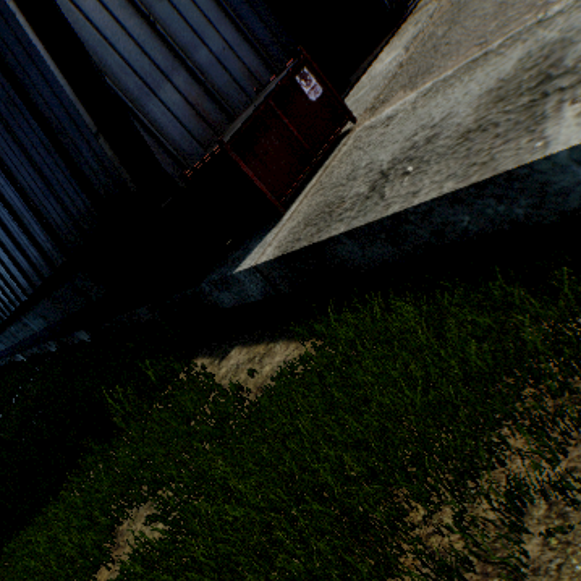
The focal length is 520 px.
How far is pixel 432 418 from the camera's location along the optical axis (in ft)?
11.0

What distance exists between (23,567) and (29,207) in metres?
7.17

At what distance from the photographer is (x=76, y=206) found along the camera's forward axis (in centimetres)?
886

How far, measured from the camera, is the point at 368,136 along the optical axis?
686 centimetres

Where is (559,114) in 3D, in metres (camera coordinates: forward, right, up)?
(3.91, 1.72, 1.12)

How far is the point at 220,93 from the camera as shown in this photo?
862 centimetres

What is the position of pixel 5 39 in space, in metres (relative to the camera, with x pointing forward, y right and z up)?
(7.23, -4.02, 3.48)

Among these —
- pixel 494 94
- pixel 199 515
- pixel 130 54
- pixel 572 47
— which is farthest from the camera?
pixel 130 54

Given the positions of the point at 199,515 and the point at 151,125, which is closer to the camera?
the point at 199,515

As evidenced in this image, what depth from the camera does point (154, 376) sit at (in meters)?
7.17

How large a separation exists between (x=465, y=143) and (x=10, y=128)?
775 centimetres

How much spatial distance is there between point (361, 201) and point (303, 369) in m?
1.72

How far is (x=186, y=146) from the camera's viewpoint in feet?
26.6

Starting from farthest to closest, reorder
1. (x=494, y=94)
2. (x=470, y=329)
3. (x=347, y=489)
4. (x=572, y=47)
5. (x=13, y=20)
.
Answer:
(x=13, y=20) > (x=494, y=94) > (x=572, y=47) > (x=470, y=329) > (x=347, y=489)

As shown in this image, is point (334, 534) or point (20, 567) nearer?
point (334, 534)

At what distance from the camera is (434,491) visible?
291cm

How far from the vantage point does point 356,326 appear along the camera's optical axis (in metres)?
4.49

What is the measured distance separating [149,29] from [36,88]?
1901 mm

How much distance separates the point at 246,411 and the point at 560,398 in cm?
298

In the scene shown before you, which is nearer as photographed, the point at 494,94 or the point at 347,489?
the point at 347,489

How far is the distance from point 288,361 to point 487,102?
9.27 feet

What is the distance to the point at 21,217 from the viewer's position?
11.2 meters

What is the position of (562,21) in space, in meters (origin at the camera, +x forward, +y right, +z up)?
(5.14, 2.23, 2.21)
